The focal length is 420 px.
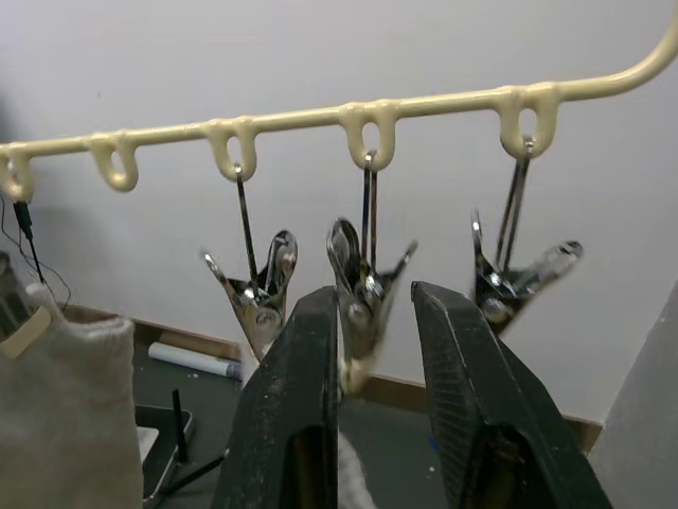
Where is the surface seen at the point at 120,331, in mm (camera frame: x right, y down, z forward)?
(-120, 43, 226)

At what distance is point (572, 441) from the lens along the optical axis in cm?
6.1

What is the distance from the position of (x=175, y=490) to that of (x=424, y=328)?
964 mm

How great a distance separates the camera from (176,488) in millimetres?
852

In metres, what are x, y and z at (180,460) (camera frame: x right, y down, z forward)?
(-0.347, 0.455, 0.898)

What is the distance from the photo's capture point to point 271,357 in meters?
0.07

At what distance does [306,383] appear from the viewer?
0.07 m

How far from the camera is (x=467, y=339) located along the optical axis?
2.89 inches

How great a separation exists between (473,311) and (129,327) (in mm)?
200

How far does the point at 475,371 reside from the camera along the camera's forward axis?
6.7cm

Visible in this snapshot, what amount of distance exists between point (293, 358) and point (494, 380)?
3.3cm

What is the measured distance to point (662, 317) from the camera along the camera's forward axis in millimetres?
756

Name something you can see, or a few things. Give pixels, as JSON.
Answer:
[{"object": "clip hanger", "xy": [291, 116]}]

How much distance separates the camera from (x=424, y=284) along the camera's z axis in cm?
10.3
